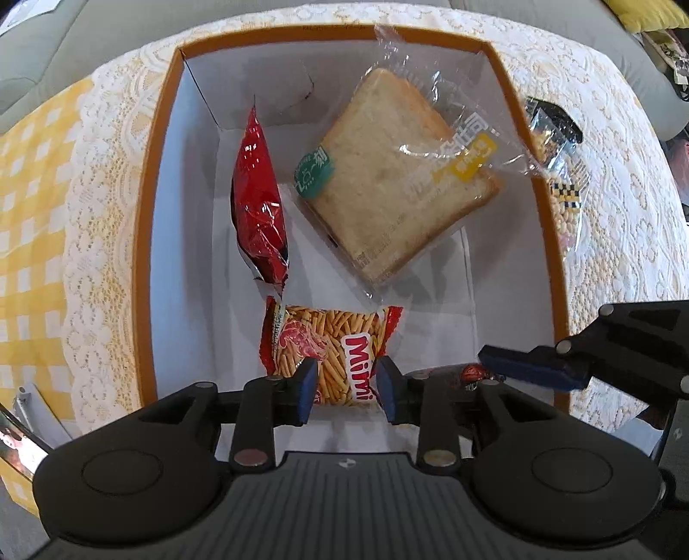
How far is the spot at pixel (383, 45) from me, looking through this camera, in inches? 6.7 in.
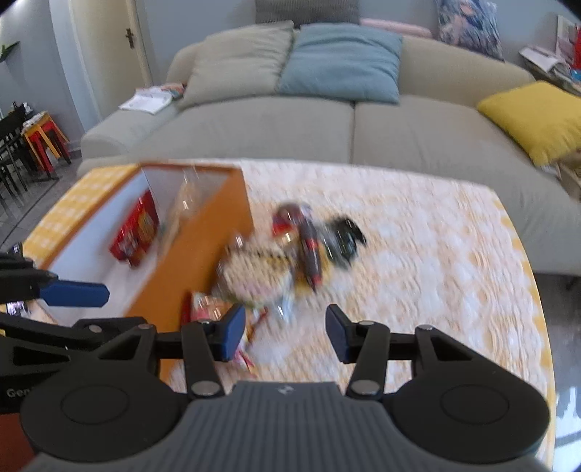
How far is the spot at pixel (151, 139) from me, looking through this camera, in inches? 32.6 in.
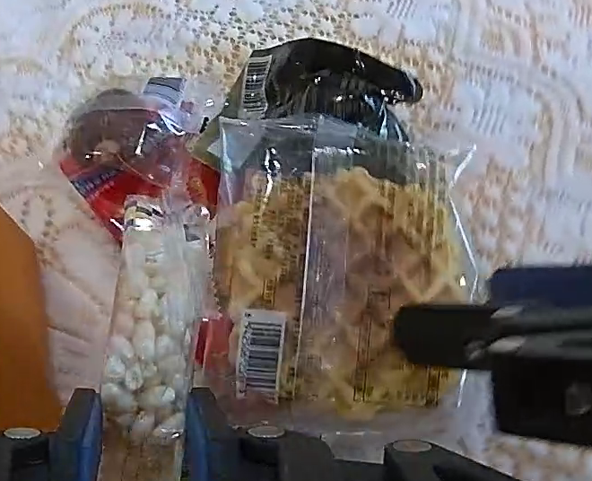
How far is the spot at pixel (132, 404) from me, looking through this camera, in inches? 5.3 in.
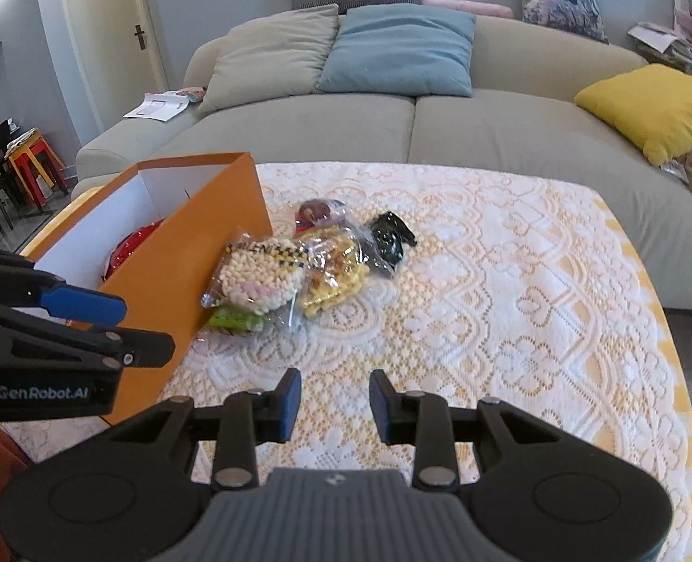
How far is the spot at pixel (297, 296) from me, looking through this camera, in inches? 11.7 in.
